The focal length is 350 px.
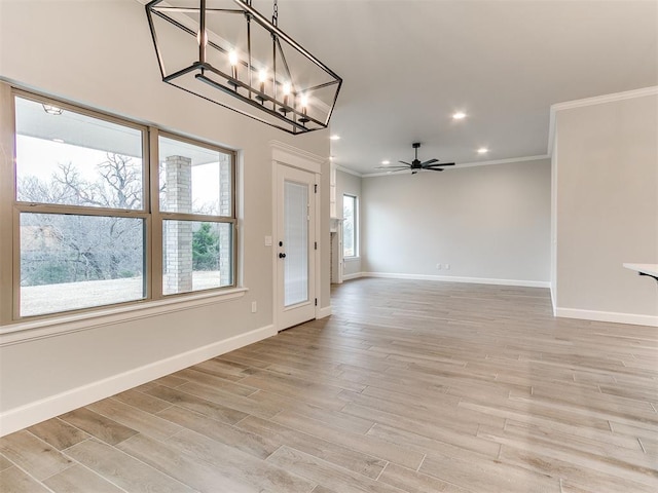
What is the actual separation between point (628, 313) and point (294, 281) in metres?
4.36

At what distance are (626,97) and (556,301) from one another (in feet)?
9.27

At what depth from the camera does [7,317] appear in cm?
208

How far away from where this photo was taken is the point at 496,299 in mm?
6477

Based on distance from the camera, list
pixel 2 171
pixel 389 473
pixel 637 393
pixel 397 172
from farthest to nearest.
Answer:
1. pixel 397 172
2. pixel 637 393
3. pixel 2 171
4. pixel 389 473

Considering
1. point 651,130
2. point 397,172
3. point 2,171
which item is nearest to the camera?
point 2,171

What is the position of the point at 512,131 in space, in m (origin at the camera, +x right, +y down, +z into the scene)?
(3.21, -2.01, 6.12)

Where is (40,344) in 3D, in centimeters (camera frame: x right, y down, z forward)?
(-180, 61, 218)

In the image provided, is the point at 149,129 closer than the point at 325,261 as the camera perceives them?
Yes

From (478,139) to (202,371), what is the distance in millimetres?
6126

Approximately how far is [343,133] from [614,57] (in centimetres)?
374

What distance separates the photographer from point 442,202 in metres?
9.02

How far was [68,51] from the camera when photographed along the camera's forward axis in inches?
89.4

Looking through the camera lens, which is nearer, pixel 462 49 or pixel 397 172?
pixel 462 49

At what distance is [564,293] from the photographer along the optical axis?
16.2 feet

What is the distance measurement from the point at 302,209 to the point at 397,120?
2.26 meters

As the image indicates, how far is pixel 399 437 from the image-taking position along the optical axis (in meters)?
2.03

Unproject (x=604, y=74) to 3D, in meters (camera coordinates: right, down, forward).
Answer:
(3.14, -1.96, 3.99)

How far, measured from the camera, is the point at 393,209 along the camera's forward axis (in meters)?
9.66

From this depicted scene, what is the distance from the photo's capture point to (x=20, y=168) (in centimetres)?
216

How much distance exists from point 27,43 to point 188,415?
2486mm

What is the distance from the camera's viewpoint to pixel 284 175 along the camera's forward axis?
4.25 m

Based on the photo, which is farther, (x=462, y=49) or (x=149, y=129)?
(x=462, y=49)
